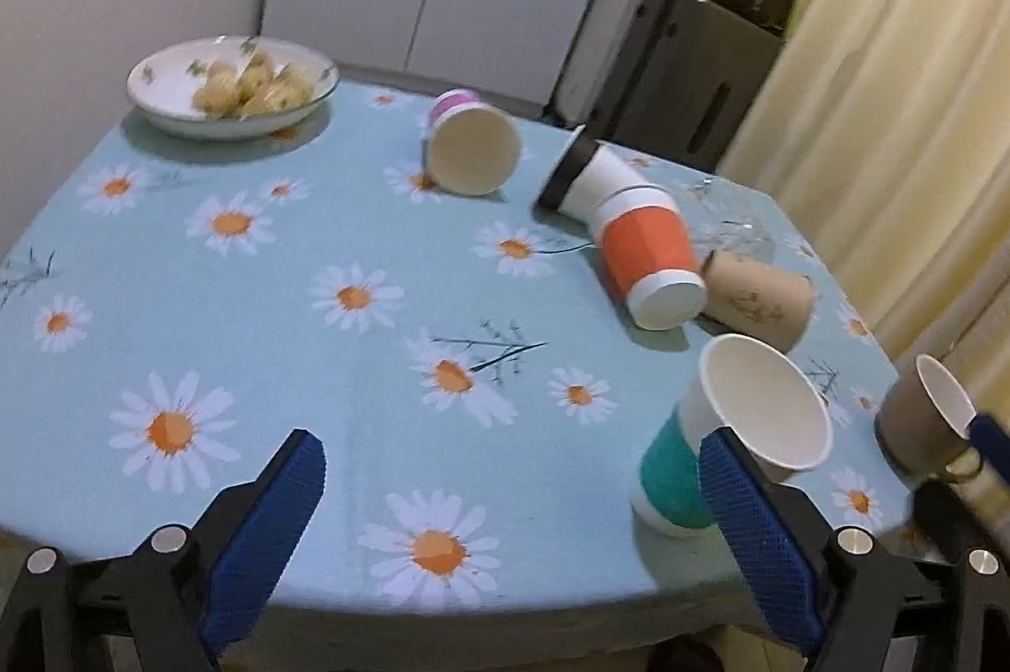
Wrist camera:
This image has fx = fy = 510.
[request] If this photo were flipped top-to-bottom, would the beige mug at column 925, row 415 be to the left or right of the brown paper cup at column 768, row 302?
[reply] right
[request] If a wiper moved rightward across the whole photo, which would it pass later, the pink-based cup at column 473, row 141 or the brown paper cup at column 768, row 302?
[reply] the brown paper cup
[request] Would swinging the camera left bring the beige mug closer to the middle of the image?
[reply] no
